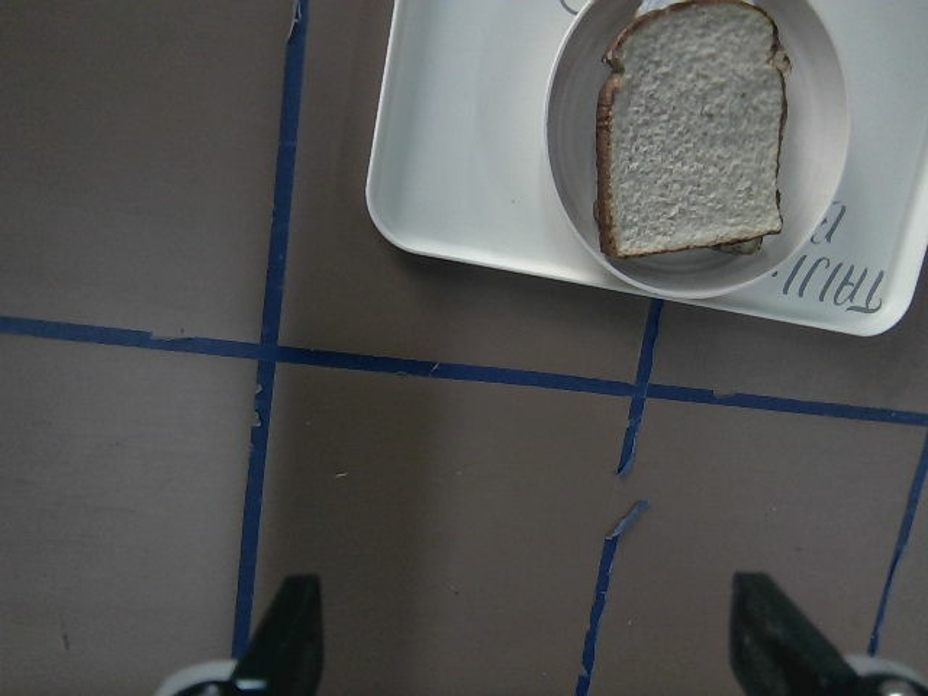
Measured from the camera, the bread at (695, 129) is 38.5 centimetres away.
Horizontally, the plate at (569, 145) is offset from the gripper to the right.
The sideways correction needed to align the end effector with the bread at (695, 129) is 11.6 centimetres to the right.
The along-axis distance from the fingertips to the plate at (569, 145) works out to 26.6 centimetres.
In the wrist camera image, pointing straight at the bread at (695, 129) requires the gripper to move up.
